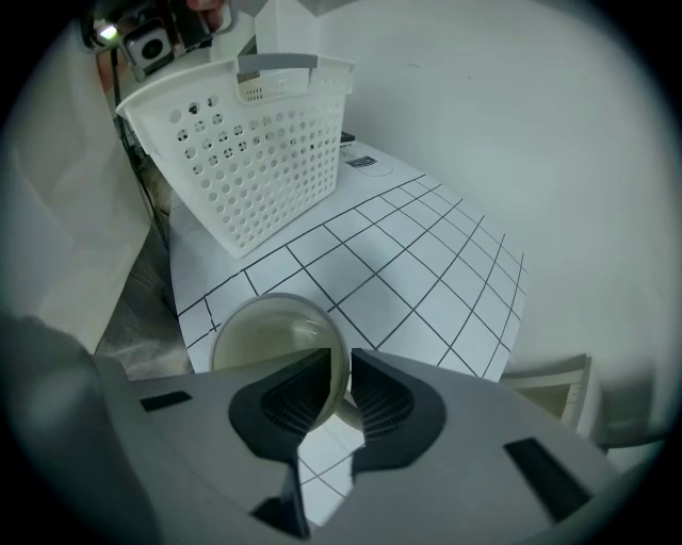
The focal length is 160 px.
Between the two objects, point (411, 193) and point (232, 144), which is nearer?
point (232, 144)

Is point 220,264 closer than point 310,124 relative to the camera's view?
No

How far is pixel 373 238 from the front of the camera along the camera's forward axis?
243 millimetres

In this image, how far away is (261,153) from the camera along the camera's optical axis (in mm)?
136

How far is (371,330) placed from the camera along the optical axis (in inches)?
6.96

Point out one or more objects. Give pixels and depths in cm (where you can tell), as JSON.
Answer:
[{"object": "white perforated basket", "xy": [266, 148], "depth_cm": 13.6}, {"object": "label", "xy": [363, 162], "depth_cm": 37.9}, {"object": "cup", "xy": [266, 336]}]

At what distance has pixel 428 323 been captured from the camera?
7.18 inches

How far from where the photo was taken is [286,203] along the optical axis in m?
0.214

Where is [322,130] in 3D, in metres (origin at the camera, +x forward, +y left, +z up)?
(0.171, 0.023, 0.184)

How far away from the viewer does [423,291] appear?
20.4 cm

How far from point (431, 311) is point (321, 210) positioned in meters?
0.234

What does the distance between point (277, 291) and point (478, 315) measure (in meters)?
0.283

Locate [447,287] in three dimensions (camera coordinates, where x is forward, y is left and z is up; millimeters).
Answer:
(207, -155, -25)

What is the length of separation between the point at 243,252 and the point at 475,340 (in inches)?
13.51

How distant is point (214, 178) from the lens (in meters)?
0.115

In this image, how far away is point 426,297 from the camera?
0.199 metres

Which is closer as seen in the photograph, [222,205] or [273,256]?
[222,205]

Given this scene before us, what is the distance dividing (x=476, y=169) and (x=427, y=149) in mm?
145
